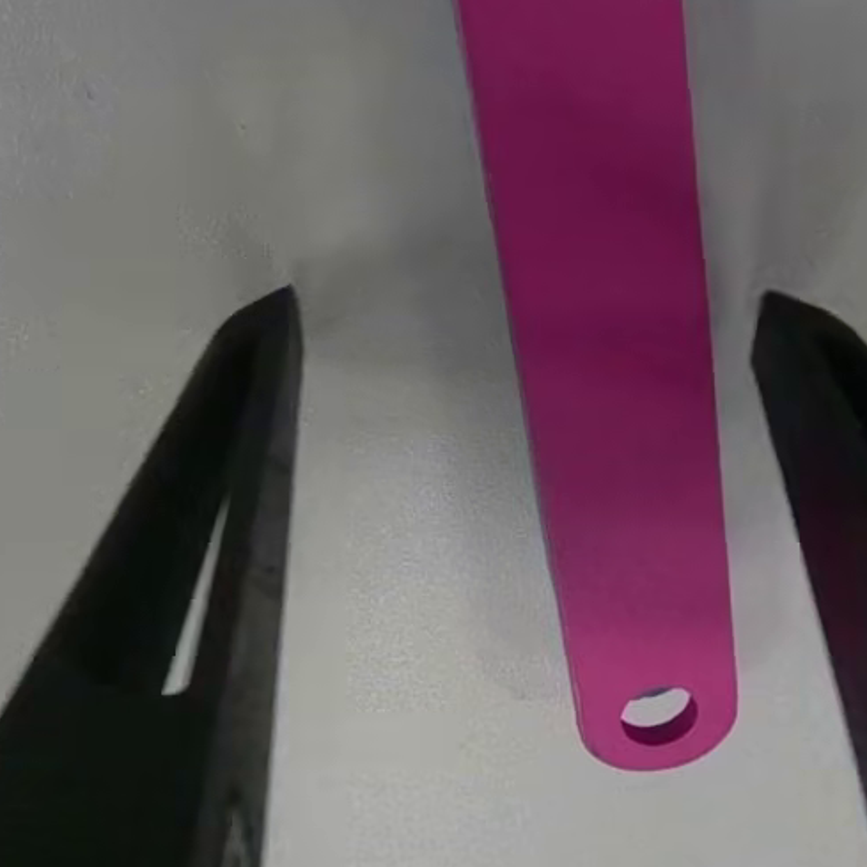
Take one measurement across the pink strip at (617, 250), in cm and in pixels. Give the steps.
True size ≈ 2.0 cm
Endpoints: (500, 262), (701, 243)
Size in the image = sqrt((701 - 500)^2 + (262 - 243)^2) = 202 px
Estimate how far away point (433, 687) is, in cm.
15.2
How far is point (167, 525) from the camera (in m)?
0.090
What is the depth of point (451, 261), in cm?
12.5
